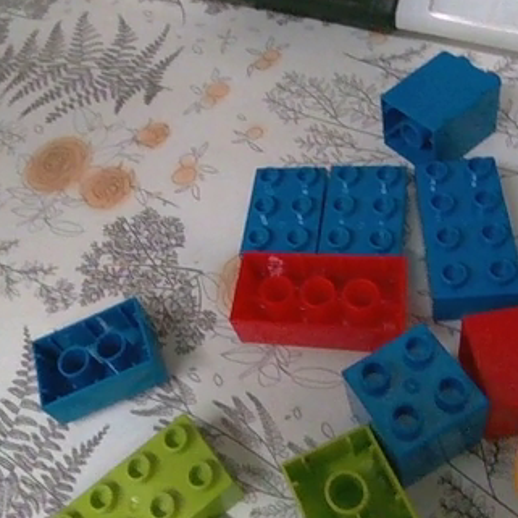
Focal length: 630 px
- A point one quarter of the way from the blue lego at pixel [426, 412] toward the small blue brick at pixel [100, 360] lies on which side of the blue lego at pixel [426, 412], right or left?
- left
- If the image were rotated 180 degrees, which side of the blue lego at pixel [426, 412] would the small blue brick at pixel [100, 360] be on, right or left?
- right
